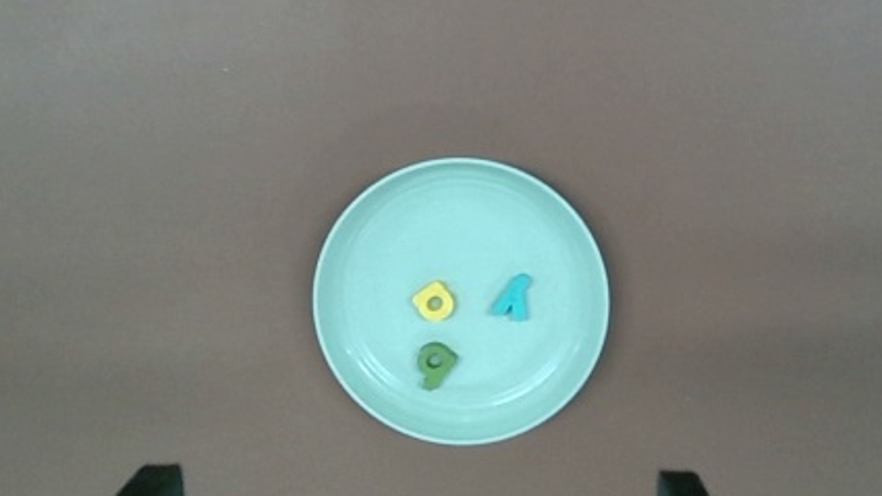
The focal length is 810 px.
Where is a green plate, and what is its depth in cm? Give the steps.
Location: (463, 223)
Endpoints: (314, 300), (609, 300)
Size in pixels = 609 - 314 = 295 px
True size ≈ 19.9 cm
Distance from the camera = focal length · true size / size in pixels = 810 · 19.9 / 295 = 54.6 cm
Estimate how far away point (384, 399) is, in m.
0.562
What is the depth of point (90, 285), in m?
0.574
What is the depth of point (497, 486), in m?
0.583
